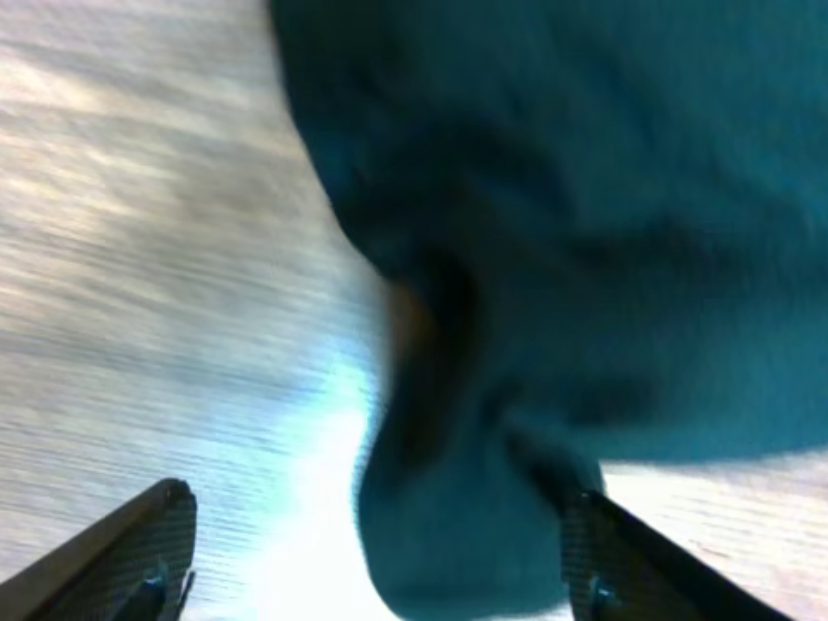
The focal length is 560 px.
**Horizontal and vertical move so the jaws point at the dark fabric at pixel <628, 171>? [millimetres]**
right by 63 millimetres and up by 43 millimetres

